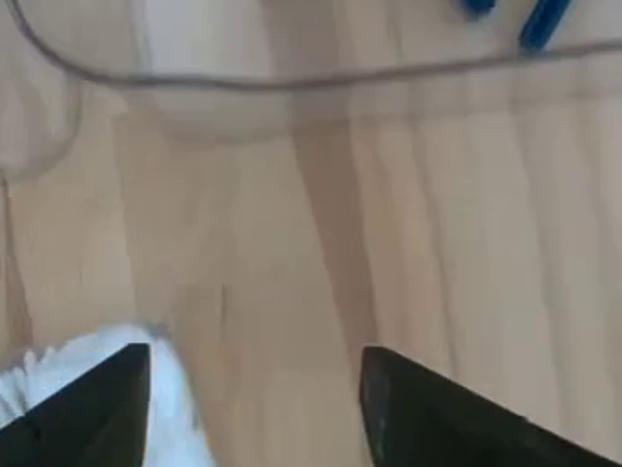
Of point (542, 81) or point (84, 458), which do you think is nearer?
point (84, 458)

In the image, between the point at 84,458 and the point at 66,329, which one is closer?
the point at 84,458

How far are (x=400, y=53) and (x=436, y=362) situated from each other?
0.398 ft

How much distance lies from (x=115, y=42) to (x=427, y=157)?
13.2cm

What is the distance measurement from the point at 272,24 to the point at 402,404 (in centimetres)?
18.7

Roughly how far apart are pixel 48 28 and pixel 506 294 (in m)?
0.21

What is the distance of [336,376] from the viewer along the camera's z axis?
0.775ft

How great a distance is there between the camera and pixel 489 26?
9.74 inches

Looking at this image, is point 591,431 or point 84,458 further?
point 591,431

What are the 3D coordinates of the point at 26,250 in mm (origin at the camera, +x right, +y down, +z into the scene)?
(-115, 7, 225)

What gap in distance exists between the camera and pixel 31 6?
231 millimetres

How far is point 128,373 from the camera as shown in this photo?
0.09 metres

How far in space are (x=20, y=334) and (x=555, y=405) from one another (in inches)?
8.40

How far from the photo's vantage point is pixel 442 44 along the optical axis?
24.5 cm

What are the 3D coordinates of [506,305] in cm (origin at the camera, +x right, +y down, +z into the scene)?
(7.4, 2.9, 24.5)

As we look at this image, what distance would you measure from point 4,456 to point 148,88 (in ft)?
0.65

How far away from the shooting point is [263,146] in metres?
0.24

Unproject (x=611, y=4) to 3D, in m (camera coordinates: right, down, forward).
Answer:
(0.112, -0.087, 0.252)

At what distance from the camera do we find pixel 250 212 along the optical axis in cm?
23.5

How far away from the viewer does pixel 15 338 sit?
0.22 metres

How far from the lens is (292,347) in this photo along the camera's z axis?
0.766ft
